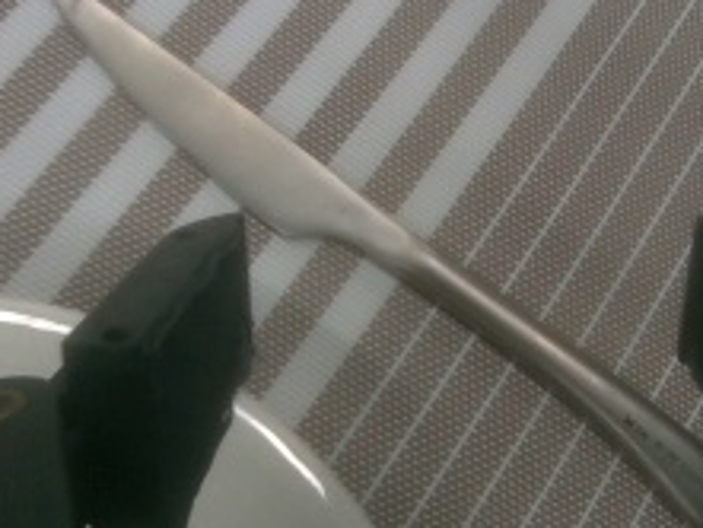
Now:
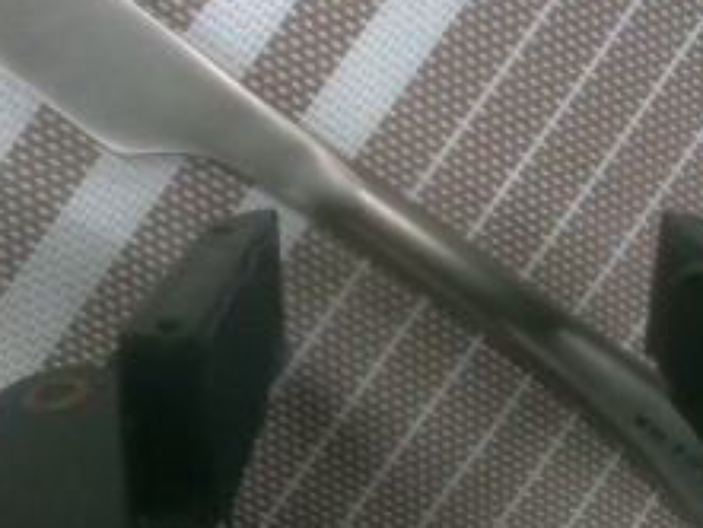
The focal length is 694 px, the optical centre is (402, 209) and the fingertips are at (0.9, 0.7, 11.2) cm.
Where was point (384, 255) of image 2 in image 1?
[447, 302]
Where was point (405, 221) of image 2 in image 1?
[460, 280]
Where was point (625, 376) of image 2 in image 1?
[615, 393]
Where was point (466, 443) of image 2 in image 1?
[498, 455]
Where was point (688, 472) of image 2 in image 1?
[669, 466]
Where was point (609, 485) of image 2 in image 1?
[613, 482]
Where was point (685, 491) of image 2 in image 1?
[672, 485]
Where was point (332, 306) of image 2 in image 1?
[412, 341]
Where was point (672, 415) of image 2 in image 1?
[653, 418]
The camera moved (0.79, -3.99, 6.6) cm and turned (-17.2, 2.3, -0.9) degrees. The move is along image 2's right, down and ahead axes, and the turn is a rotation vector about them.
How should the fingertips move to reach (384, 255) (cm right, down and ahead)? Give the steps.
In image 1: (447, 302)
Lens distortion: small
Without the rotation = (447, 302) rotated by (17.2, -2.3, 0.9) degrees = (419, 93)
Shift in y = 93 - 255 = -162 px
Pixels from centre = 93 - 209 = -116 px
Depth = (focal length · move down - pixels from centre · move ahead) / shift = (694 · (-3.99) - (-116) · 6.6) / (-162) = (-2769.06 - (-765.6)) / (-162) = -2003.46 / (-162) = 12.4 cm
Right of the camera = (x - centre x) · depth / focal length = (384 - 402) · 12.4 / 694 = -0.3 cm
Down from the camera = (y - centre y) · depth / focal length = (255 - 209) · 12.4 / 694 = 0.8 cm
From the fingertips = (right, down, depth) - fingertips = (-0.3, 0.8, 12.4) - (0.9, 0.7, 11.2) = (-1.2, 0.1, 1.2) cm
Between the fingers? maybe
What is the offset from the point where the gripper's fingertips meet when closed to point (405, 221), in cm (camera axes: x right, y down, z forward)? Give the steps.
In image 1: (460, 280)
Lens distortion: small
Without the rotation = (460, 280) rotated by (17.2, -2.3, 0.9) degrees = (433, 70)
Shift in y = 70 - 221 = -151 px
Pixels from centre = 70 - 209 = -139 px
Depth = (focal length · move down - pixels from centre · move ahead) / shift = (694 · (-3.99) - (-139) · 6.6) / (-151) = (-2769.06 - (-917.4)) / (-151) = -1851.66 / (-151) = 12.3 cm
Right of the camera = (x - centre x) · depth / focal length = (405 - 402) · 12.3 / 694 = 0.1 cm
Down from the camera = (y - centre y) · depth / focal length = (221 - 209) · 12.3 / 694 = 0.2 cm
From the fingertips = (right, down, depth) - fingertips = (0.1, 0.2, 12.3) - (0.9, 0.7, 11.2) = (-0.8, -0.5, 1.1) cm
Between the fingers? maybe
